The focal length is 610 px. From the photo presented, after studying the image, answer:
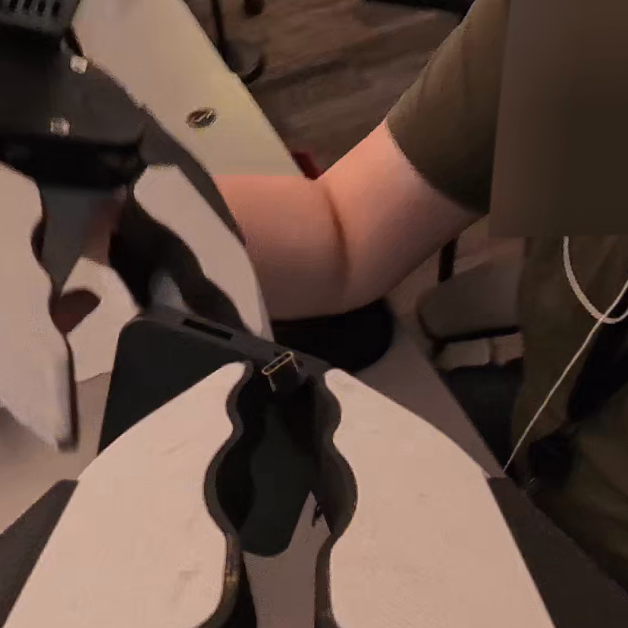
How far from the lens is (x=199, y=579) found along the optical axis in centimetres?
7.2

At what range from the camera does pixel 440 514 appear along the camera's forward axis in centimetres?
8.5

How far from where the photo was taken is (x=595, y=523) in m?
0.444

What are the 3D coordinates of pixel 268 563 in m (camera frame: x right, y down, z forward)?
(-0.030, 0.173, 0.387)

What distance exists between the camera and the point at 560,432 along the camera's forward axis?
0.464m

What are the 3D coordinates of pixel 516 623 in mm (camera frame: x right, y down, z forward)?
(24, 37, 67)

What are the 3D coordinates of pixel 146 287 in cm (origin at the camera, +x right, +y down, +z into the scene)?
(-5.9, -0.6, 22.0)

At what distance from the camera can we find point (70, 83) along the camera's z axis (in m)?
0.224

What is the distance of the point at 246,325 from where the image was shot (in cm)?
18.8

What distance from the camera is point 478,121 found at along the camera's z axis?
0.409 metres

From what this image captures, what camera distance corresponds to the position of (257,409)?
5.18 inches

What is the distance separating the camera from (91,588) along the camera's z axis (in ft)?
0.231
